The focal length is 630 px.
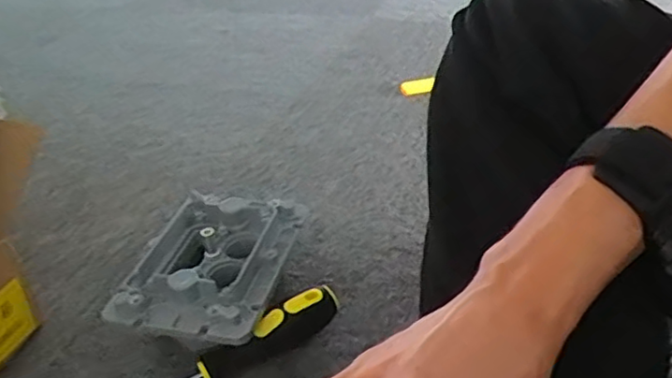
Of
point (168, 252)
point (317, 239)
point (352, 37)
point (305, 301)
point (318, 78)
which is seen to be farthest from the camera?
point (352, 37)

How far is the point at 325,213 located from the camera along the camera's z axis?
602 mm

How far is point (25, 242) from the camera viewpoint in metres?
0.601

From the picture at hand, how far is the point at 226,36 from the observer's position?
103.0cm

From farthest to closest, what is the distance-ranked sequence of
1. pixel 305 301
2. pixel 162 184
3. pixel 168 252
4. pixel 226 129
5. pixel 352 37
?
pixel 352 37 > pixel 226 129 > pixel 162 184 > pixel 168 252 > pixel 305 301

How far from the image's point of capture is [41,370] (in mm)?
469

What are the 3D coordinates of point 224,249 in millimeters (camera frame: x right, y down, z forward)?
(-91, 49, 514)

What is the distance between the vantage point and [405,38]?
0.968 meters

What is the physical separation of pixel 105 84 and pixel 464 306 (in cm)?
76.4

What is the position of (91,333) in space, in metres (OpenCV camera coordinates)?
(-0.195, 0.115, 0.503)

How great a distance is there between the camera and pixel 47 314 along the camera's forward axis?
20.52 inches

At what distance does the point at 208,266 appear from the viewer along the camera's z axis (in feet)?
1.603

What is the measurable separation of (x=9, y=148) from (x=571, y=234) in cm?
45.3

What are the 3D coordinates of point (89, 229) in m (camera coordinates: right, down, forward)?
(-0.242, 0.040, 0.619)

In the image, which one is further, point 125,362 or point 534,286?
point 125,362

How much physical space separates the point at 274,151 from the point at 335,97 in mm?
142

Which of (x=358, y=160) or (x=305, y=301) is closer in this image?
(x=305, y=301)

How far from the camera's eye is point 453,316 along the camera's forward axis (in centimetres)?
27.9

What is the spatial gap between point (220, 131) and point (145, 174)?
0.377ft

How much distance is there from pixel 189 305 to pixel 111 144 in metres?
0.386

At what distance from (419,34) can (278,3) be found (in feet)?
0.974

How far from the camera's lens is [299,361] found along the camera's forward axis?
451 mm

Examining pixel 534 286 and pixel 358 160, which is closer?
pixel 534 286
